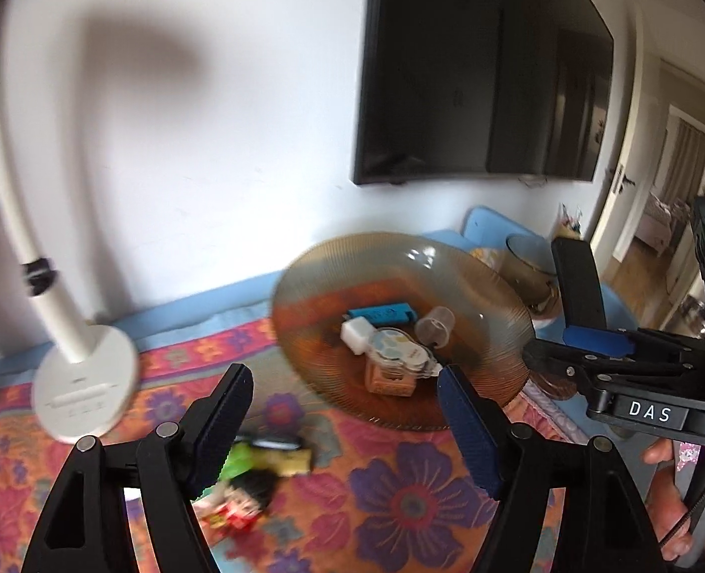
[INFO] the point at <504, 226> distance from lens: 50.6 cm
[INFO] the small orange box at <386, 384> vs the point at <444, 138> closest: the small orange box at <386, 384>
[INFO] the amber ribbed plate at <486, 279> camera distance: 35.3 cm
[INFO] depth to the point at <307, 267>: 34.0 cm
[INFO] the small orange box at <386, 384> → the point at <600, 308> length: 27.8 cm
